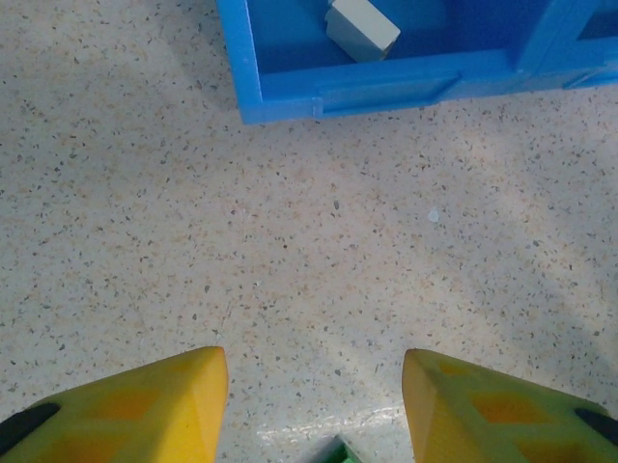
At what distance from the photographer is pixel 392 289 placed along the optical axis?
23.9 cm

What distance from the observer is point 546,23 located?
0.17 m

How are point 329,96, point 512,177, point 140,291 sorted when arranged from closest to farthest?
point 329,96
point 140,291
point 512,177

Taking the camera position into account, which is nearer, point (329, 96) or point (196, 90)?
point (329, 96)

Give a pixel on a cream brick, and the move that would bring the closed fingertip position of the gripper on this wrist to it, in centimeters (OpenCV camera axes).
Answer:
(362, 28), offset (2.8, -14.6, 11.3)

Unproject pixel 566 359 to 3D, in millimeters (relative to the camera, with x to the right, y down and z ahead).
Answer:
(172, 86, 248)

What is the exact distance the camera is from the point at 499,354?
0.24 m

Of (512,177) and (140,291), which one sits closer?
(140,291)

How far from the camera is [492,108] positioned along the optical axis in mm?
247

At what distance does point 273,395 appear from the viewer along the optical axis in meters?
0.23

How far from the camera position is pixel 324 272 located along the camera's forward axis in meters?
0.24

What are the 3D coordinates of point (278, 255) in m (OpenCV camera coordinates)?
(-0.019, 0.015, 0.234)

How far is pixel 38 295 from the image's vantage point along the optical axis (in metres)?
0.22

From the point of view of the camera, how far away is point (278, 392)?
0.23 meters

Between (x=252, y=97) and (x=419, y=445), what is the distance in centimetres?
15.3

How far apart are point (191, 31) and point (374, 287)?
19.7 centimetres

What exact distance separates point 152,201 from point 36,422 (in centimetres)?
18.4

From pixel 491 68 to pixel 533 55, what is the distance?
1.9 centimetres
